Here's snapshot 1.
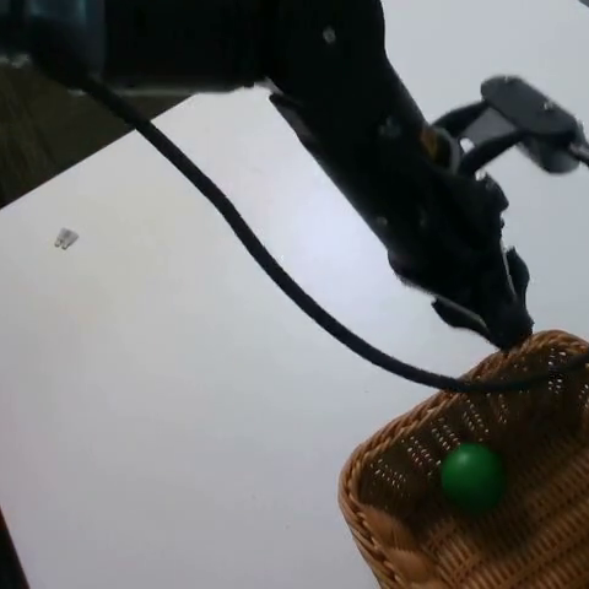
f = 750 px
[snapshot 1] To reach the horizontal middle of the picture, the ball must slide left.
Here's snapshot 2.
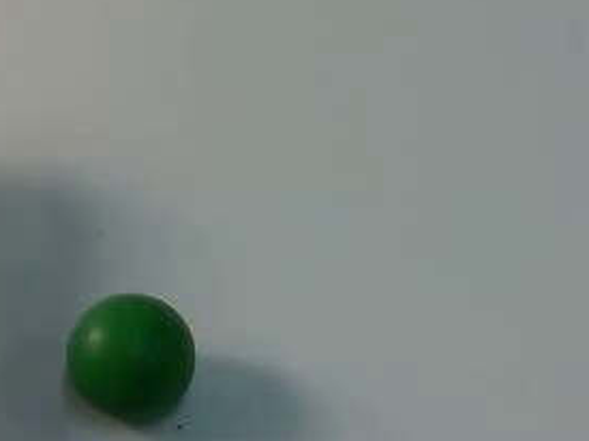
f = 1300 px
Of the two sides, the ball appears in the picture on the left.
